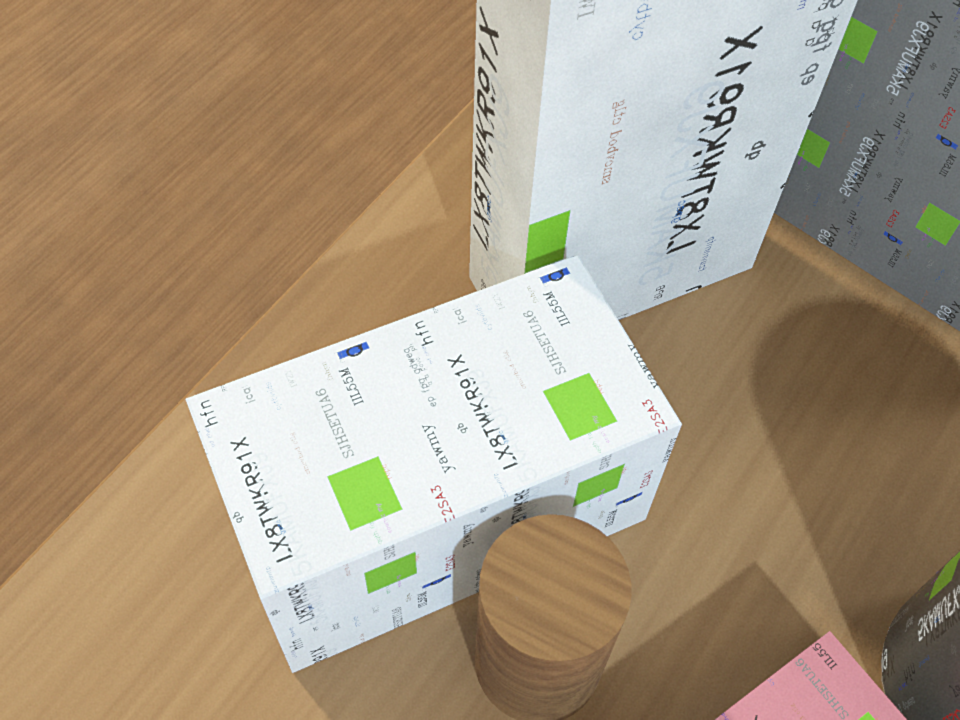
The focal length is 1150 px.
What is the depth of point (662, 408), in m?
0.327
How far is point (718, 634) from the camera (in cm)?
36.7
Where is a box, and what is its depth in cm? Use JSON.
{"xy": [431, 453], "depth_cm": 31.8}
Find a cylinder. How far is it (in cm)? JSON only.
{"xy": [548, 616], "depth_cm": 29.8}
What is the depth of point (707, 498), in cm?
39.1
